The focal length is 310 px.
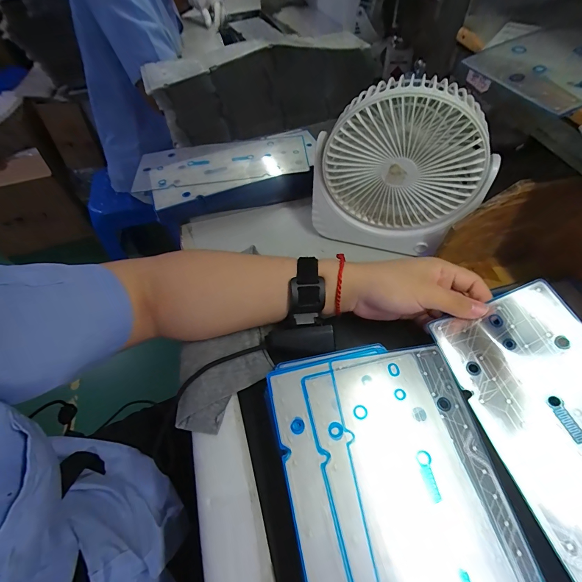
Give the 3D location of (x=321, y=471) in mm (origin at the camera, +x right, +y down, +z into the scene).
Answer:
(25, 145, 251)

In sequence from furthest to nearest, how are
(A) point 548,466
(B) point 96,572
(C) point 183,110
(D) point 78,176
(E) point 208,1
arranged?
(D) point 78,176 > (E) point 208,1 > (C) point 183,110 > (B) point 96,572 > (A) point 548,466

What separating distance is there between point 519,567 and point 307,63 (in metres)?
0.732

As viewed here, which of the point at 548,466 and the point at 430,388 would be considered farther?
the point at 430,388

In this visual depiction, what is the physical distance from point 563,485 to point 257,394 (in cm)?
25.2

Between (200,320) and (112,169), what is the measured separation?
847 mm

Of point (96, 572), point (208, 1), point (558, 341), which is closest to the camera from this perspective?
point (558, 341)

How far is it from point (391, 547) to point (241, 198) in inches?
17.95

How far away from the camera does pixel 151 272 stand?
13.05 inches

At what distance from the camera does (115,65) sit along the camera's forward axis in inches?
26.01

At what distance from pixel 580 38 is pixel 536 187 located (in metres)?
0.144

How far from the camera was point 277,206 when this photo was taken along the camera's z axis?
1.655 ft

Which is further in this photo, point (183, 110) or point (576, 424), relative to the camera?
point (183, 110)

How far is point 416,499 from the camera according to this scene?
238mm

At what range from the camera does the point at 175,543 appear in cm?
40.4

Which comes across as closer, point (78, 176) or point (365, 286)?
point (365, 286)

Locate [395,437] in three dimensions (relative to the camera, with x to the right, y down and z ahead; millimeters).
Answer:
(87, 123, 263)

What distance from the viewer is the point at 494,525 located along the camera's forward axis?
0.227 m

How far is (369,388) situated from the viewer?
0.284m

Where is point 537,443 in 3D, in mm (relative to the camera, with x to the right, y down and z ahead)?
(184, 114, 235)

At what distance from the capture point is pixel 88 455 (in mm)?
443

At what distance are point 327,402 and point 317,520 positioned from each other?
8.6cm

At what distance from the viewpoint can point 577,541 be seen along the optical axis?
204 mm
